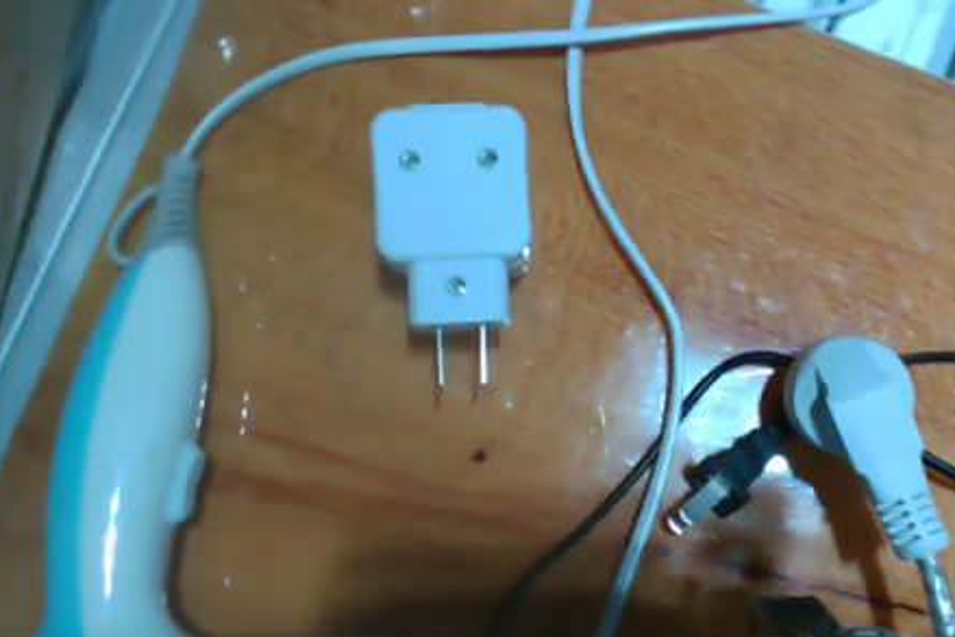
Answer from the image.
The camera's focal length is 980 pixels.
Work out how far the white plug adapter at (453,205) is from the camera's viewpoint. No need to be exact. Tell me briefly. About 11 in.
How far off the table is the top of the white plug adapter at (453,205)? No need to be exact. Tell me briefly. It reaches 2 in.
